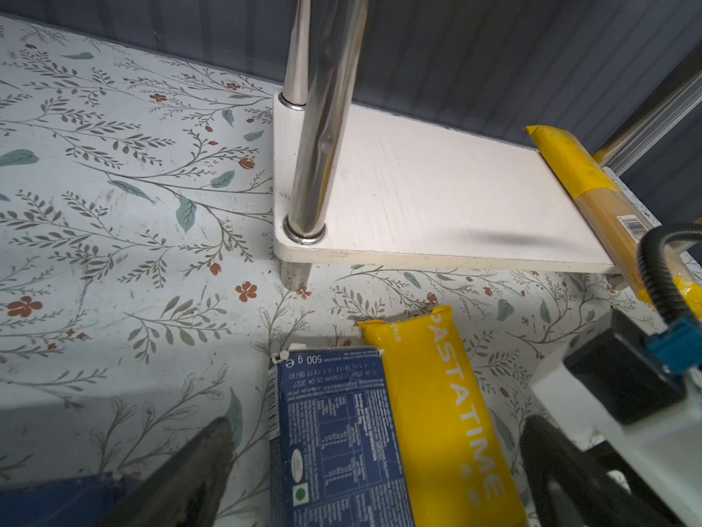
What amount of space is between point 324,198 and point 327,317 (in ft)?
0.341

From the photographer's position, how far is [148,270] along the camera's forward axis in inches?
9.30

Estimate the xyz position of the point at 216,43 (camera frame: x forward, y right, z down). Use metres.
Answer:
(0.438, -0.190, -0.293)

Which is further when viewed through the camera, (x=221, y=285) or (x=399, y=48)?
(x=399, y=48)

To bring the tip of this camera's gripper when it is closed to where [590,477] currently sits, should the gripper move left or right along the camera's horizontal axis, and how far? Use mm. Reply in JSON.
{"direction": "right", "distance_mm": 46}

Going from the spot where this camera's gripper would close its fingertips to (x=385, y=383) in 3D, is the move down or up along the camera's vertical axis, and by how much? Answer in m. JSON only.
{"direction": "down", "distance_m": 0.026}

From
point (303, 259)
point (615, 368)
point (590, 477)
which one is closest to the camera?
point (590, 477)

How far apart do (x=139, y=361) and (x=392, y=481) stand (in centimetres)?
17.2

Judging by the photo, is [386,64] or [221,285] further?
[386,64]

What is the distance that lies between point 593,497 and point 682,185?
891mm

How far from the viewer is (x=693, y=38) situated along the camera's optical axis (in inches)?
19.88

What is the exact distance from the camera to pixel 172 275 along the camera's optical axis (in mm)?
239

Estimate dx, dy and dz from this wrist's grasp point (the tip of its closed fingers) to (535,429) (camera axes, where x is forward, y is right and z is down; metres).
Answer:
(-0.012, 0.046, -0.004)

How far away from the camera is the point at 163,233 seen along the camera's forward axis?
257 millimetres

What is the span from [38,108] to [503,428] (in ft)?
1.607

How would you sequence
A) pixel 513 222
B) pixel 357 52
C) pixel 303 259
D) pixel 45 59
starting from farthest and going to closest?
pixel 45 59, pixel 513 222, pixel 303 259, pixel 357 52

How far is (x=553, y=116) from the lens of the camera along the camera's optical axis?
1.955 ft

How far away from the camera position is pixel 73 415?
179mm

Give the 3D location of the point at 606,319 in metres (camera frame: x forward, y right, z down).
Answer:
(0.118, 0.110, 0.023)

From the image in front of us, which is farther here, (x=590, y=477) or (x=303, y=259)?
(x=303, y=259)

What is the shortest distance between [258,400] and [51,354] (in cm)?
12.3

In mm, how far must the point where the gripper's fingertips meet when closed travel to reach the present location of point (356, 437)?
93

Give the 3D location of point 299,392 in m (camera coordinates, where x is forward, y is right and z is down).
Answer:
(0.182, -0.031, 0.073)

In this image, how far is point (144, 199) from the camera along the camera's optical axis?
0.270 m

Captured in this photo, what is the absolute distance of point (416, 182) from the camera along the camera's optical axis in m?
0.285

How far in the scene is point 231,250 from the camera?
0.868ft

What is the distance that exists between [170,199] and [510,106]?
2.008ft
